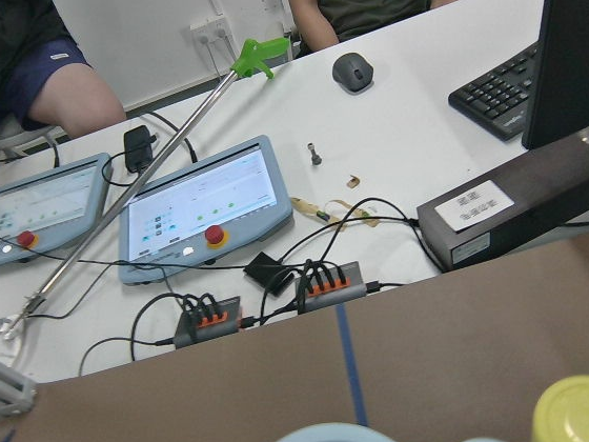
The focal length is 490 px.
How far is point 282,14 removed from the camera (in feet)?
7.30

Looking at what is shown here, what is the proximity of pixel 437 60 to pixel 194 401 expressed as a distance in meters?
0.74

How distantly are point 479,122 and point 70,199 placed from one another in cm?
75.7

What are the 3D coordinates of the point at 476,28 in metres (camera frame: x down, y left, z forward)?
(-0.373, -0.354, 0.941)

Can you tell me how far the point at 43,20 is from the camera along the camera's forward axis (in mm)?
1302

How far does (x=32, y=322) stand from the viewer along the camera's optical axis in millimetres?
803

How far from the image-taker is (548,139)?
538mm

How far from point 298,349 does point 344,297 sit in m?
0.13

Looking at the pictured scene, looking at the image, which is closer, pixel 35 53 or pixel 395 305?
pixel 395 305

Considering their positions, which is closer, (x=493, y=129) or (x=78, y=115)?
(x=493, y=129)

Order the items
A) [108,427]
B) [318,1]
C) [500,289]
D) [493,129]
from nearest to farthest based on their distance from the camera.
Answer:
[500,289], [108,427], [493,129], [318,1]

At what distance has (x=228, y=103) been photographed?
3.415ft

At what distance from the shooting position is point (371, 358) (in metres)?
0.48

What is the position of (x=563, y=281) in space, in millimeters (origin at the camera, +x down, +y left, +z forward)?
(59, -262, 475)

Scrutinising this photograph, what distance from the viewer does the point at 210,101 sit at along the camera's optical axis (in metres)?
0.93

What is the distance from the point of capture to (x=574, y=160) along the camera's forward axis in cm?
60.3

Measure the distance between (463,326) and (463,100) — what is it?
0.46 meters

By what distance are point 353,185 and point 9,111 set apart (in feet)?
3.55

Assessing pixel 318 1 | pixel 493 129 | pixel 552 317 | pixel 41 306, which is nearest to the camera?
pixel 552 317

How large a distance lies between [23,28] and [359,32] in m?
0.88

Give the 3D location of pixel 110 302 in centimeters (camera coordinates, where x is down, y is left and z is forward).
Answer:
(13.1, 29.4, 78.0)

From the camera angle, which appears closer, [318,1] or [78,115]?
[78,115]

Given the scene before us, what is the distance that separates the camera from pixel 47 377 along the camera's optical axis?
72.4 centimetres
